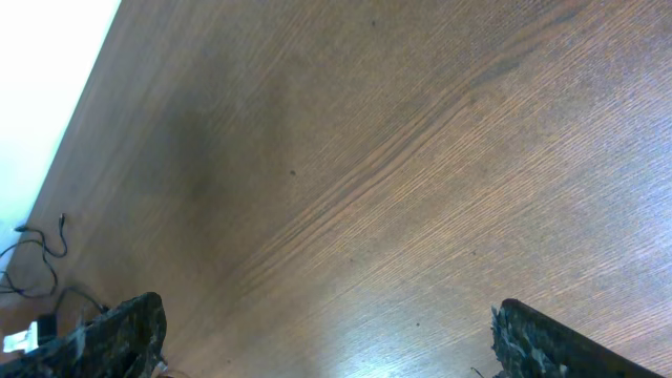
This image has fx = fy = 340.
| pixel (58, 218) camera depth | 64 cm. |
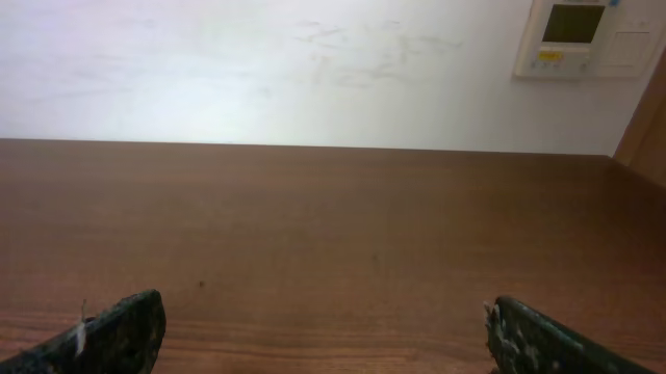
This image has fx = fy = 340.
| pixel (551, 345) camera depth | 7 cm. |
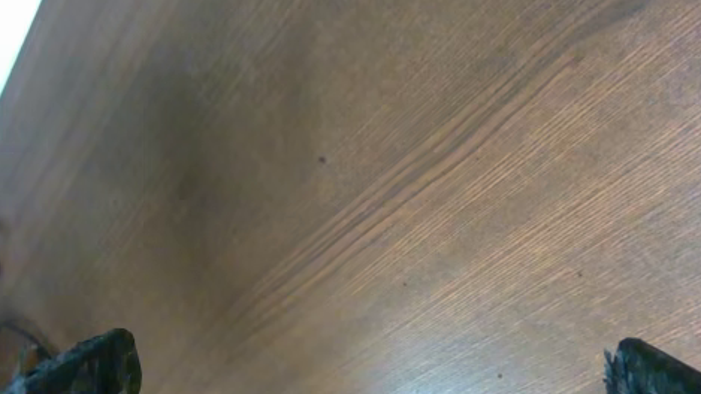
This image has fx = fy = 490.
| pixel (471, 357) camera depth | 37 cm. |
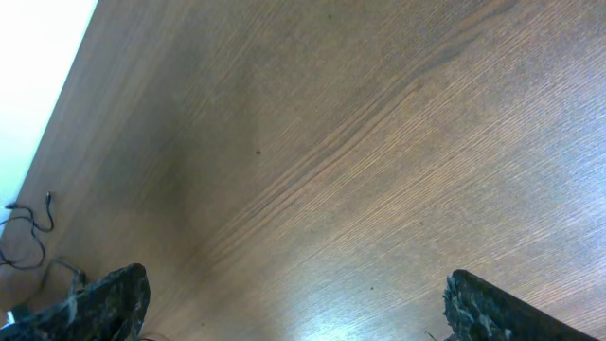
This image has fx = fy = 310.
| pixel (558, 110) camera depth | 26 cm. |
